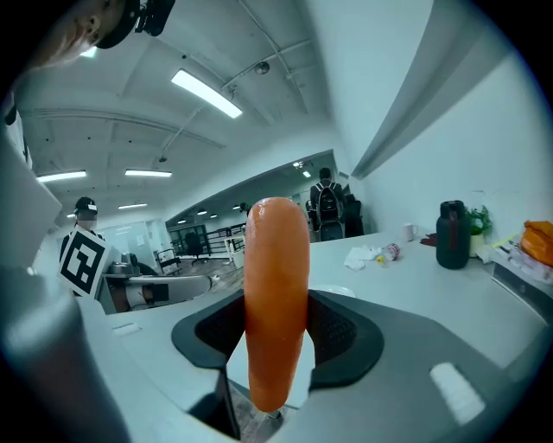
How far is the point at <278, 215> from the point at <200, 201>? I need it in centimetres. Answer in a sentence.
In the real scene, the point at <278, 215> and the point at <200, 201> are separated by 446.4 cm, point to point.

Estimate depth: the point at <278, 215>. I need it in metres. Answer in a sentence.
The camera sees the point at <278, 215> at a depth of 0.083 m.

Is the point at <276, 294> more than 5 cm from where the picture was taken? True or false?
true

